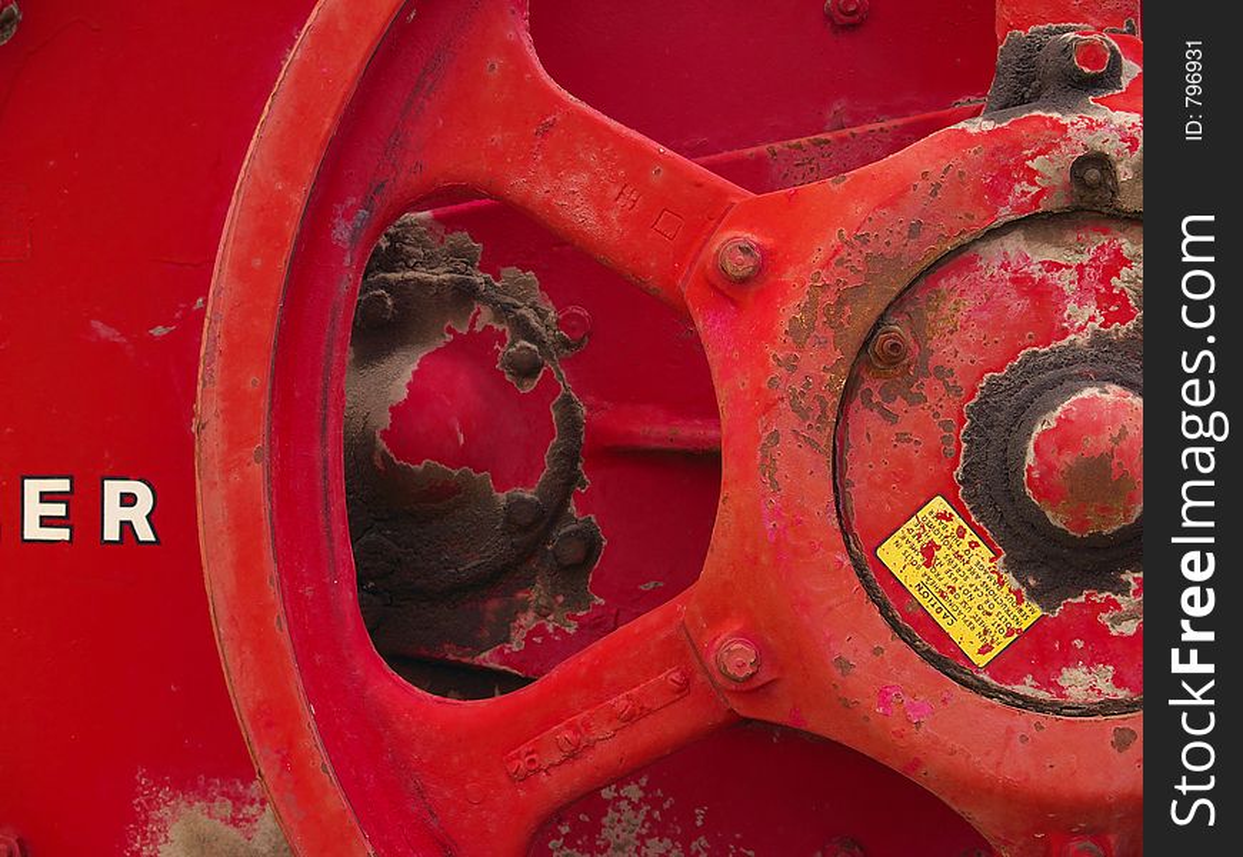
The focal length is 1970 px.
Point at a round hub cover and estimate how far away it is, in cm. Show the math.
Pixel: (1009, 463)
Opposite edges: (1009, 227), (1013, 703)
Size in the image = √((1013 − 1009)² + (703 − 227)²) = 476 px
Real size ≈ 19.2 cm
Depth = focal length × real size ÷ size in the image = 1970 × 19.2 ÷ 476 = 79.5 cm
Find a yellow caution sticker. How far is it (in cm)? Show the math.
Pixel: (957, 580)
Opposite edges: (907, 522), (1009, 643)
Size in the image = √((1009 − 907)² + (643 − 522)²) = 158 px
Real size ≈ 6.4 cm
Depth = focal length × real size ÷ size in the image = 1970 × 6.4 ÷ 158 = 79.8 cm
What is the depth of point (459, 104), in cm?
84.2
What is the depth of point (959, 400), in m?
0.800
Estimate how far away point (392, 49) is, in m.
0.828
